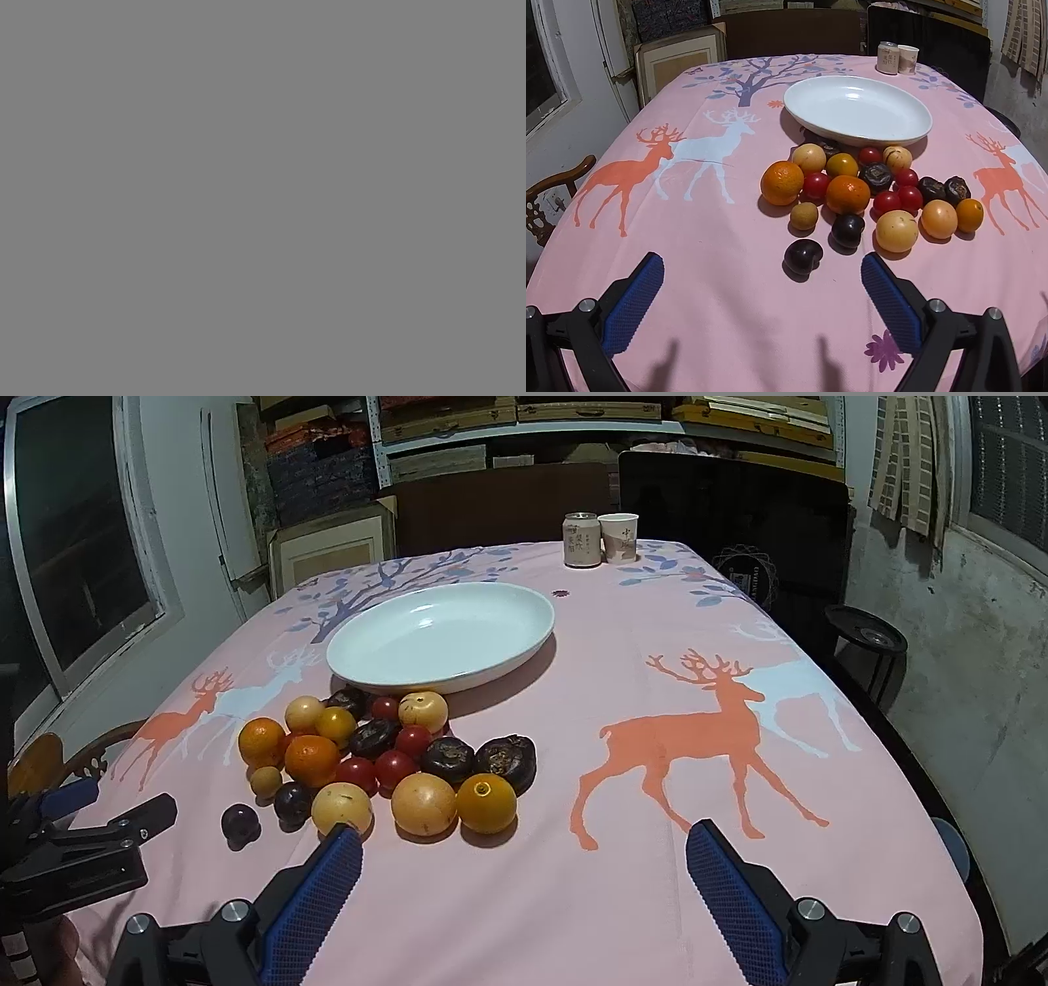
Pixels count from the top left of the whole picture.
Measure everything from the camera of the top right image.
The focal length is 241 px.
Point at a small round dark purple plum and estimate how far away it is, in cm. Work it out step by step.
Position in the image: (803, 255)
Edge pixels: (790, 243), (816, 268)
Size in the image = √((816 − 790)² + (268 − 243)²) = 36 px
Actual size ≈ 3.0 cm
Depth = focal length × actual size / size in the image = 241 × 3.0 / 36 = 20.1 cm
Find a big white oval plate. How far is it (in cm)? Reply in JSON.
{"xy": [857, 112], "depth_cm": 38.4}
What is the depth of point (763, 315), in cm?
17.4
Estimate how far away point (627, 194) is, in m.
0.286
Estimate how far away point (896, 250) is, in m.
0.191
